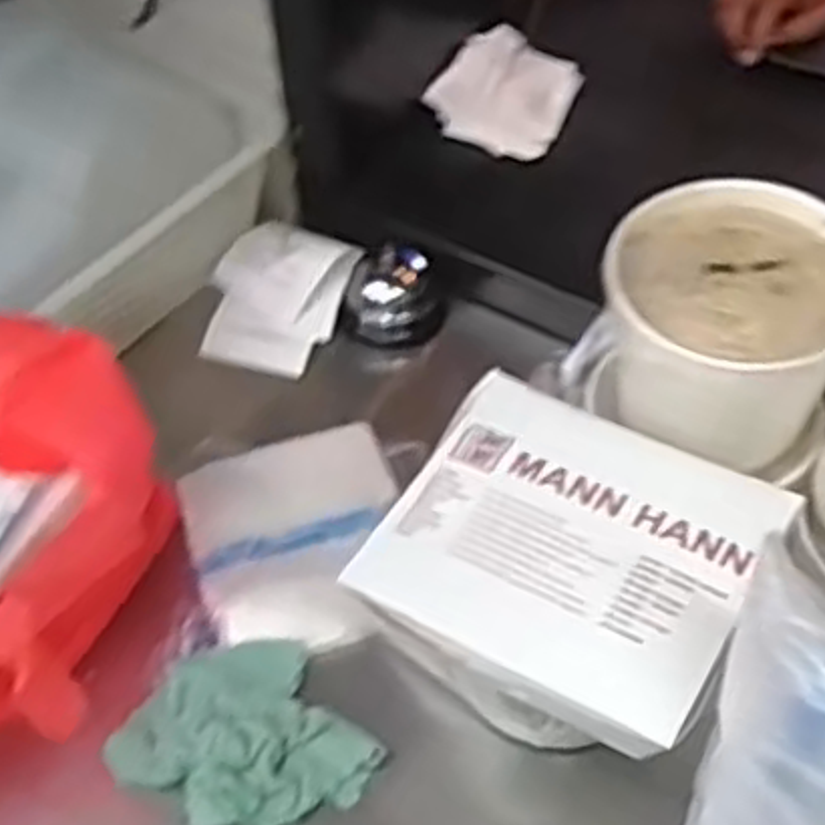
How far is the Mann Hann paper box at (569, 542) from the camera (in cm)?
58.7
